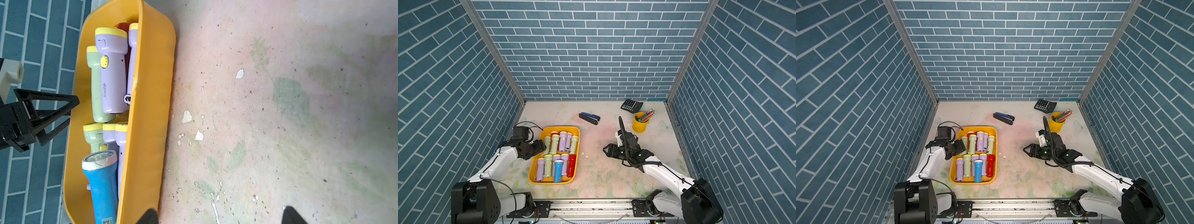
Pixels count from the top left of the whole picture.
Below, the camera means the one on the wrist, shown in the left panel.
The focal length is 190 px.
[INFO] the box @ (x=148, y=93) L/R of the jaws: left
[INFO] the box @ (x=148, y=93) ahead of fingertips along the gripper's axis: 16.9cm
